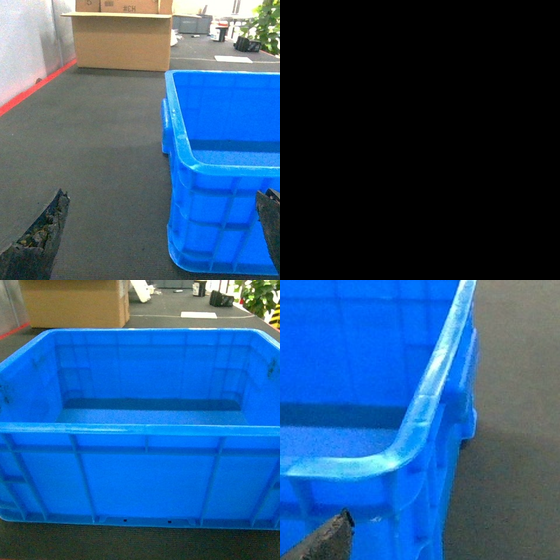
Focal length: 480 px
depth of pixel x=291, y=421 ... 55.1 cm.
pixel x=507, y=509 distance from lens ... 41.9 cm.
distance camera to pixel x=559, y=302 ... 96.1 cm.
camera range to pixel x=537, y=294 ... 100.8 cm.
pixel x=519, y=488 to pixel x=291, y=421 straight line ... 26.4 cm.
